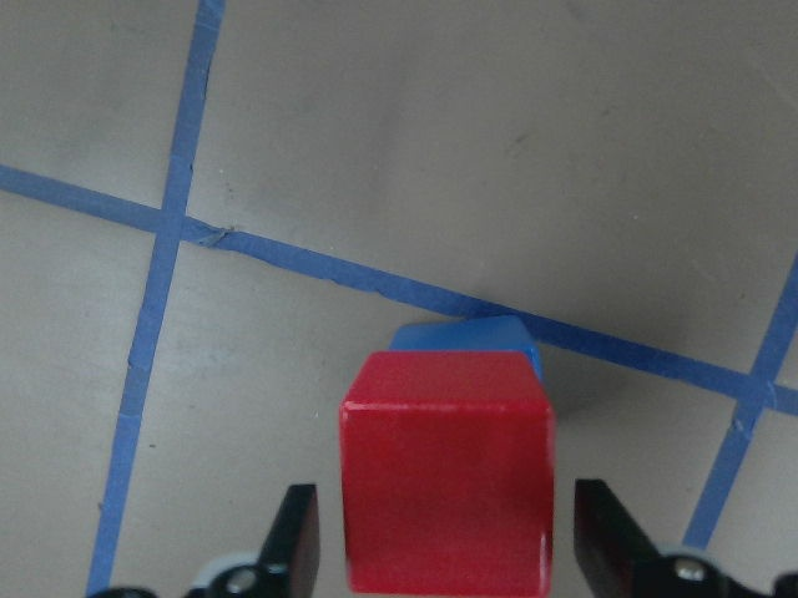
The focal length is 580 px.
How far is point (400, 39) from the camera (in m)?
0.21
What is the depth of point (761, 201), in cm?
21.0
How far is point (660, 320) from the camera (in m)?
0.22
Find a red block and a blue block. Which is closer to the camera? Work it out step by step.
Red block: pixel (448, 466), depth: about 13.4 cm
Blue block: pixel (469, 339), depth: about 19.2 cm
Depths: 13.4 < 19.2
Closer: red block
